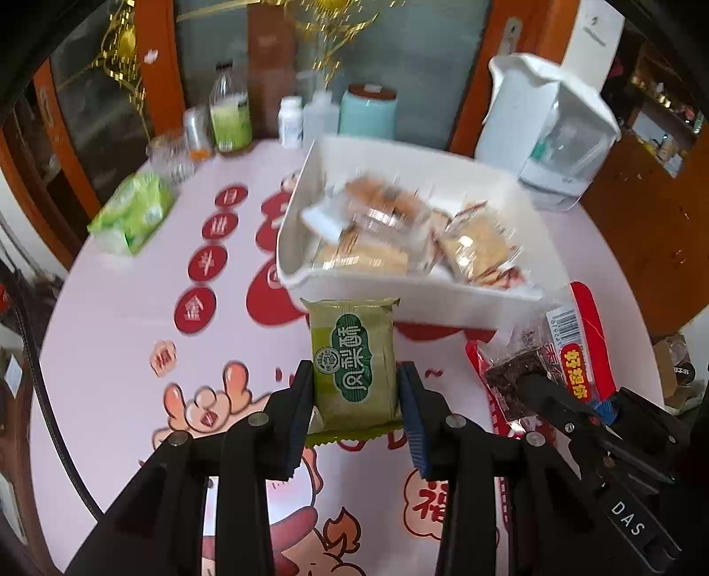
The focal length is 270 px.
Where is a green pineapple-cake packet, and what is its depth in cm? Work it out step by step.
Position in the image: (352, 361)
Opposite edges: (312, 367), (394, 364)
Size in the image = sqrt((394 - 312)^2 + (367 - 364)^2) = 82 px
True size ≈ 3.3 cm
Depth = focal length * true size / size in the image = 270 * 3.3 / 82 = 10.9 cm
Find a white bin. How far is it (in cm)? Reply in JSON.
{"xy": [443, 301], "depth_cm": 23.6}
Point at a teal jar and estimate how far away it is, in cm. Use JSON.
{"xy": [368, 111], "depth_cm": 36.4}
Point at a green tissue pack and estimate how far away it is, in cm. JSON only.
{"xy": [133, 213], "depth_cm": 29.5}
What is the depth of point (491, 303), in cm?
23.2
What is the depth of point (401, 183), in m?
0.385
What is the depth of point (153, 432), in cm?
19.5
